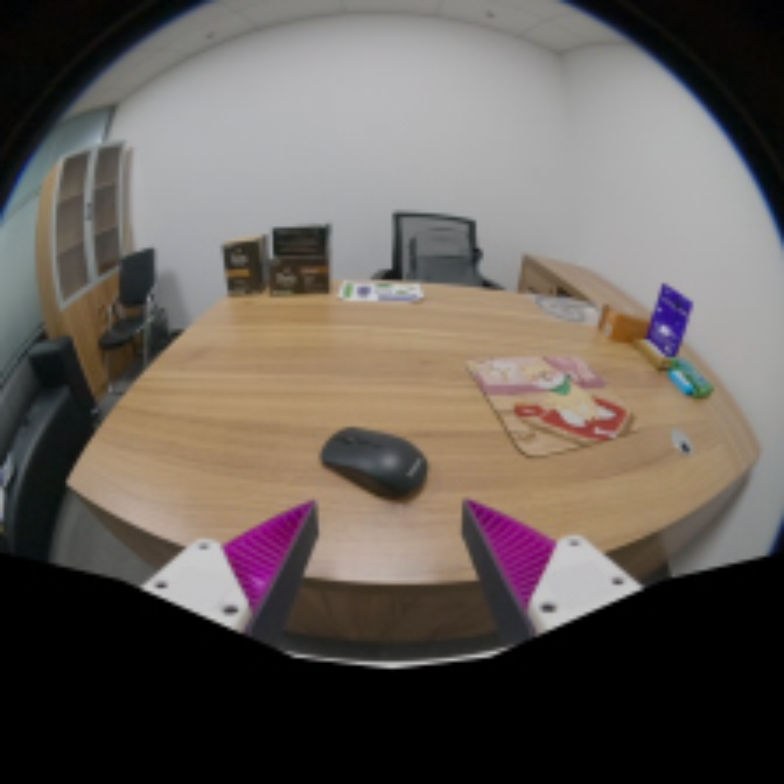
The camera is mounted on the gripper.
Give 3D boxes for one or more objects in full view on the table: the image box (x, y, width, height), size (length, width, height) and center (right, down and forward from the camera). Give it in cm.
black computer mouse: [322, 427, 105, 70], [10.2, 5.2, 3.0], [-1.8, 7.0, 29.4] cm

